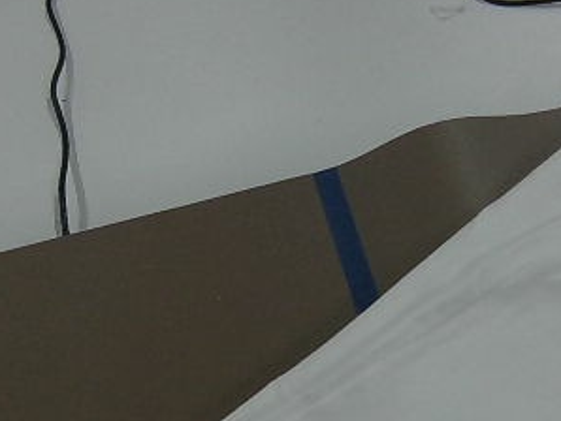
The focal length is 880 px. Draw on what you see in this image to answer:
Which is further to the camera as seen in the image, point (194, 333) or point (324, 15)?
point (324, 15)

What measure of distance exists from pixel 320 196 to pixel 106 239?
91 mm

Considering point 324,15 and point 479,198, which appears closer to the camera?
point 479,198

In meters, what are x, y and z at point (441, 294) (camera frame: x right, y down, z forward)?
(0.061, 0.032, 0.329)

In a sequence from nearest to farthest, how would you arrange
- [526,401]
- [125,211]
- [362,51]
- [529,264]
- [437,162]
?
1. [526,401]
2. [529,264]
3. [437,162]
4. [125,211]
5. [362,51]

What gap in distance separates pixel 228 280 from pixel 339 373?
0.060 metres

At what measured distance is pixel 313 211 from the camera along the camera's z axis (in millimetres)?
358

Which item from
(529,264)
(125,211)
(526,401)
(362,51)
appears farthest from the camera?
(362,51)

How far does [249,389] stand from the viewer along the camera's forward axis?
31.9 cm

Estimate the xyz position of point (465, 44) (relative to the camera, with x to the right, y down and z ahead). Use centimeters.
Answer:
(11.4, -10.2, 54.5)

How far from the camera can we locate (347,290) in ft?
1.102

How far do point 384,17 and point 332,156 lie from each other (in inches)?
4.45

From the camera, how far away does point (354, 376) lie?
0.315m

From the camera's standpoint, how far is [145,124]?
1.765 ft

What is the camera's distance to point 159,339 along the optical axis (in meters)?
0.334

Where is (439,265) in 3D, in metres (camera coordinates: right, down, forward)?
(0.060, 0.021, 0.332)

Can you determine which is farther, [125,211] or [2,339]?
[125,211]

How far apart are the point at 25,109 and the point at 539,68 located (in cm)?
31.6

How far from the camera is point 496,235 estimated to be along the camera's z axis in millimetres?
338

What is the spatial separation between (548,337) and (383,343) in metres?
0.059

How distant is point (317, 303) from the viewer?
1.098ft

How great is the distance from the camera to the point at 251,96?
21.29 inches
